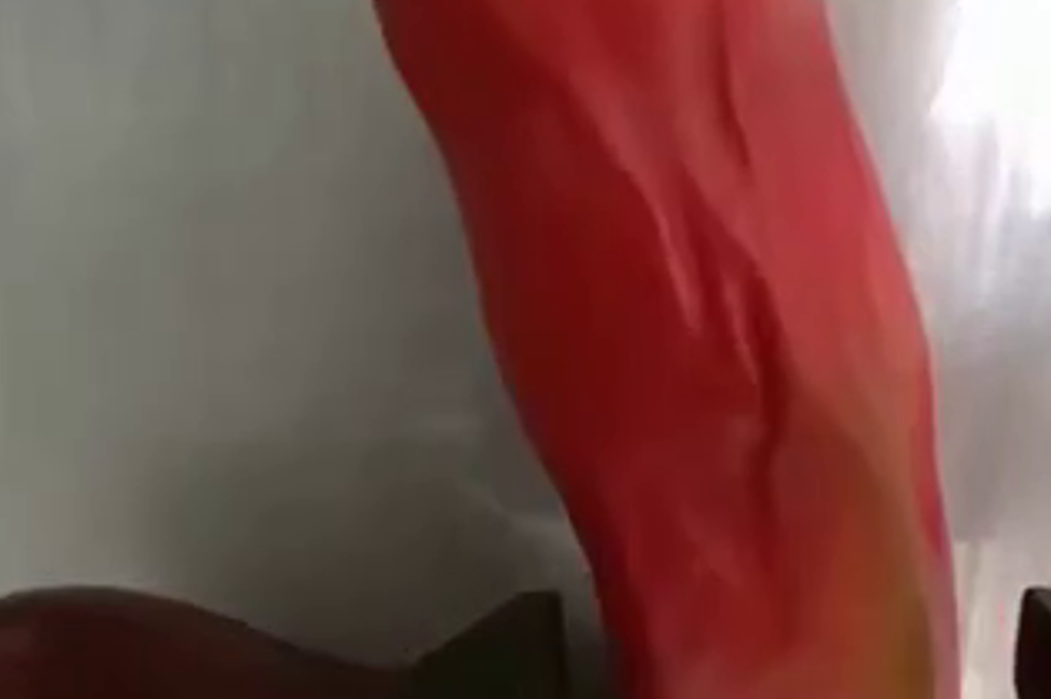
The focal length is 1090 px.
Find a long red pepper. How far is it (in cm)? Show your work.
Pixel: (694, 382)
Opposite edges: (525, 437), (920, 321)
Size in pixels = sqrt((920 - 525)^2 + (437 - 321)^2) = 412 px
Real size: about 3.6 cm
Distance from the camera = focal length * real size / size in pixels = 1090 * 3.6 / 412 = 9.5 cm
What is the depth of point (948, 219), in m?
0.111
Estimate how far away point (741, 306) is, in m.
0.085
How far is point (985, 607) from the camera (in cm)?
12.4
